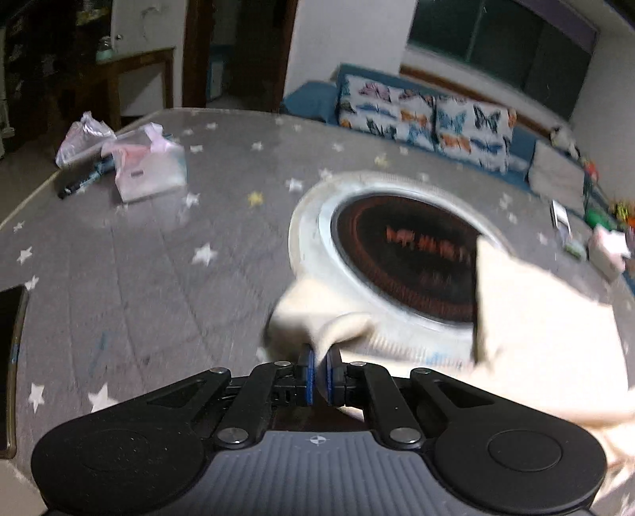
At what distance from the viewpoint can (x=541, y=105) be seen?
1935mm

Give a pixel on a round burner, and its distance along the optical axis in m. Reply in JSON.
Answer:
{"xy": [401, 254], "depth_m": 0.301}

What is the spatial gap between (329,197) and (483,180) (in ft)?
1.25

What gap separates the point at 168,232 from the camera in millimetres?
260

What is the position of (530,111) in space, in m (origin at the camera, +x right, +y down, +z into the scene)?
(1.959, -1.546, 1.872)

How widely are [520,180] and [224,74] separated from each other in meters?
3.24

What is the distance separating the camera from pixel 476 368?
0.676 feet

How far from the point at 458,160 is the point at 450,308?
5.760 feet

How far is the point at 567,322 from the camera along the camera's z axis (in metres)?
0.26

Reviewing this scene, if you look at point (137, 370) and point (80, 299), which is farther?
point (80, 299)

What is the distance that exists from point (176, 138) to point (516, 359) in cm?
56.6

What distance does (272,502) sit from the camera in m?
0.04

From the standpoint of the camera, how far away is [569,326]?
0.840ft

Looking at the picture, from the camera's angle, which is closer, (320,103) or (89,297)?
(89,297)

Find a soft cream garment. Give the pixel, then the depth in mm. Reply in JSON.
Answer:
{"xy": [536, 337], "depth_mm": 238}

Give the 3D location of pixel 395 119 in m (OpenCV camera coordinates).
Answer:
(0.460, -0.960, 1.553)

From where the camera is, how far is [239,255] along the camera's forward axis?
0.25 metres

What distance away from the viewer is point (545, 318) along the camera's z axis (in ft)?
0.85

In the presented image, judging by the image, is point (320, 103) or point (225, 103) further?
point (225, 103)
